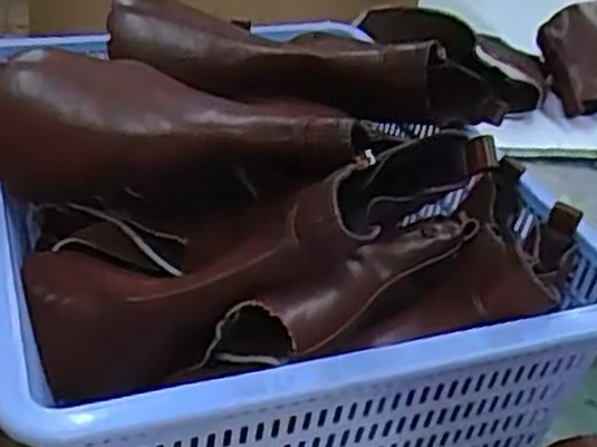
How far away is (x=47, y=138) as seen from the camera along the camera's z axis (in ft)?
1.740

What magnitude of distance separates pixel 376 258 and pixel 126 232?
0.188 meters

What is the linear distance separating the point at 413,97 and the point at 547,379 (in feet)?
0.731

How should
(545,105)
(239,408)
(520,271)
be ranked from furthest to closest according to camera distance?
(545,105) → (520,271) → (239,408)

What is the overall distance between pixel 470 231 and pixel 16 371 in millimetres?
278

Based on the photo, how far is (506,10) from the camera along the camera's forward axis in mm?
1424

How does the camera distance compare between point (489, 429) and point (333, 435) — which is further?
point (489, 429)

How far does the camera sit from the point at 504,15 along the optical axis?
4.674 ft

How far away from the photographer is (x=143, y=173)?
56.8 centimetres

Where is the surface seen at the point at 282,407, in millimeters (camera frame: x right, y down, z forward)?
(-8, 93, 433)

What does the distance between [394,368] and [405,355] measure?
1.0cm

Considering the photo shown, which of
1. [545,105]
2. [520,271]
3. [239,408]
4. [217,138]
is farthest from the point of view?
[545,105]

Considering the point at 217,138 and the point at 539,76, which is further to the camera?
the point at 539,76

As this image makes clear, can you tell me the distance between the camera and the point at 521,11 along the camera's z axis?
1423 mm

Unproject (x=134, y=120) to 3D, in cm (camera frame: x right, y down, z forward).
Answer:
(-10.0, -6.3, 51.6)

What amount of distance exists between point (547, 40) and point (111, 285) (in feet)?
2.562

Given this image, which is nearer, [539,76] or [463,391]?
[463,391]

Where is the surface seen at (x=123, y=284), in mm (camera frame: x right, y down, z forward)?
(-99, 35, 481)

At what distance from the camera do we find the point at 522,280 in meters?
0.470

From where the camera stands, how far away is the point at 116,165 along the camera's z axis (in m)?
0.558

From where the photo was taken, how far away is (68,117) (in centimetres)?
51.1

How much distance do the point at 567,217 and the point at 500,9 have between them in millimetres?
955

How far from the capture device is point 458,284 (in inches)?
20.16
